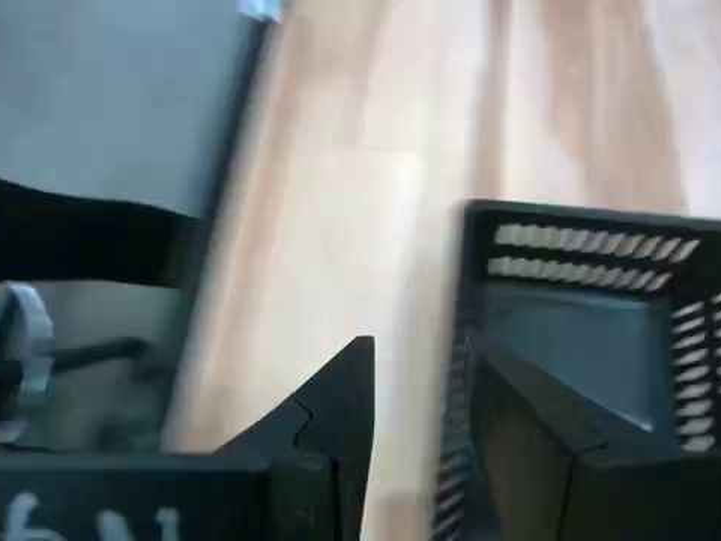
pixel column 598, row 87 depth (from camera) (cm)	27.1
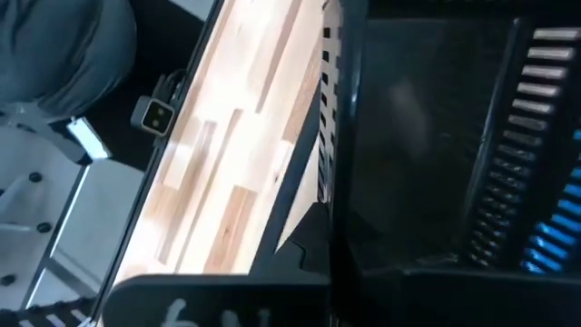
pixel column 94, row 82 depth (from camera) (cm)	74.8
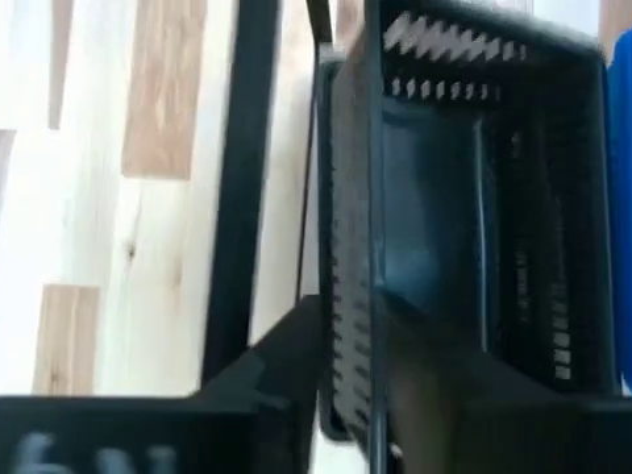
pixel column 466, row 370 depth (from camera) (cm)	6.7
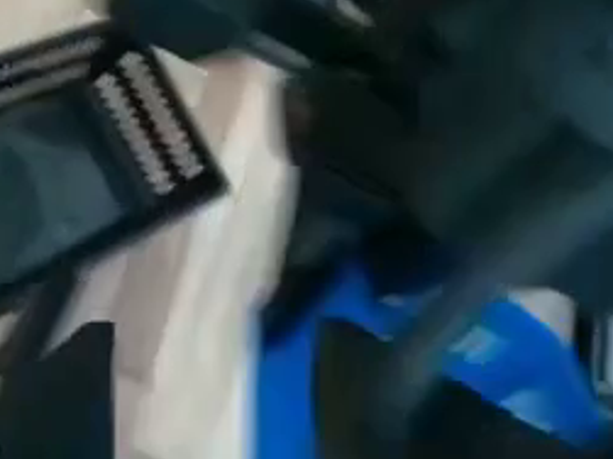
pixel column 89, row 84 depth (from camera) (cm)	44.3
